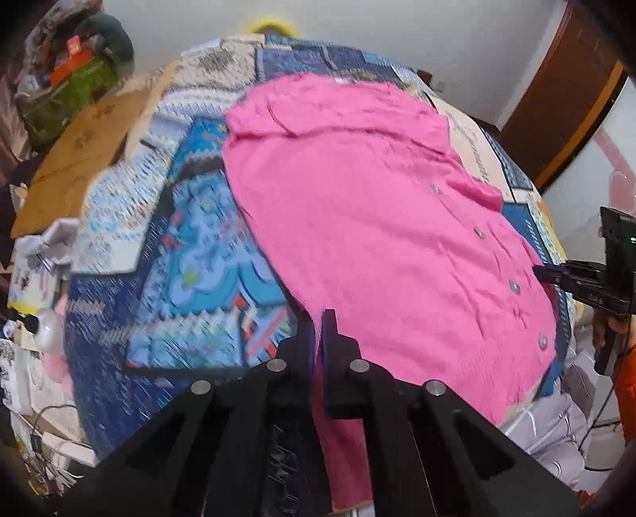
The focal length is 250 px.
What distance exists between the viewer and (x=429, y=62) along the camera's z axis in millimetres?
1200

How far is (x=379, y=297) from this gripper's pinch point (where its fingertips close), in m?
0.037

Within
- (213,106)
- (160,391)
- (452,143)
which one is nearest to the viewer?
(160,391)

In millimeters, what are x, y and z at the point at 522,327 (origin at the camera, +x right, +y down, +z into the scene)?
(167, 57, 142)

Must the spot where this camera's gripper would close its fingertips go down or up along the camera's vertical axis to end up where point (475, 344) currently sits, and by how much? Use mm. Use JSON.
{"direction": "down", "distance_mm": 22}

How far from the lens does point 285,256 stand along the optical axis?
0.490ft

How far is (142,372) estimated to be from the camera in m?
0.108

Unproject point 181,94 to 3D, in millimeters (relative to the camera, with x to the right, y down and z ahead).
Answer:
(-302, -359, 388)

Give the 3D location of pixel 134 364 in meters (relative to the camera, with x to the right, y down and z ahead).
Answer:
(-0.115, 0.067, 0.110)

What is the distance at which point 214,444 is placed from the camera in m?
0.052

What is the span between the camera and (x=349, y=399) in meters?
0.067

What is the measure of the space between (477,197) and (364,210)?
192 mm

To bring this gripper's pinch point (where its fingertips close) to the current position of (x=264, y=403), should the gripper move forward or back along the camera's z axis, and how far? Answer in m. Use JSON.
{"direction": "back", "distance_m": 0.070}

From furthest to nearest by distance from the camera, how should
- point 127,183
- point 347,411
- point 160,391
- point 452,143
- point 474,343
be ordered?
point 452,143 → point 127,183 → point 474,343 → point 160,391 → point 347,411

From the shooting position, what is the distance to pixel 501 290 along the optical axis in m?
0.158

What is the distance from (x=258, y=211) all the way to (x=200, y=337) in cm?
9.7

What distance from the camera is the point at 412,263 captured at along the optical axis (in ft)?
0.502

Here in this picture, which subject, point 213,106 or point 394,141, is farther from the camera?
point 213,106

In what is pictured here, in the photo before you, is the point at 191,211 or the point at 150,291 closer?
the point at 150,291

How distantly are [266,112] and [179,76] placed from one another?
43.1 cm

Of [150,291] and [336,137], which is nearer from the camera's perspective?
[150,291]

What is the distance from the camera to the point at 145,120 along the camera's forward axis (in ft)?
1.068

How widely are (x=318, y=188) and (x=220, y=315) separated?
4.71 inches

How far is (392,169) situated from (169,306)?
8.68 inches

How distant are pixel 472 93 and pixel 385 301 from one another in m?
2.306

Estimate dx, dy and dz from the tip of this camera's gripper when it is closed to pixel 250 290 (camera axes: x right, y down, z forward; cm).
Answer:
(-3.9, -1.5, 0.7)

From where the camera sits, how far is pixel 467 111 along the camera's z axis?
1613 mm
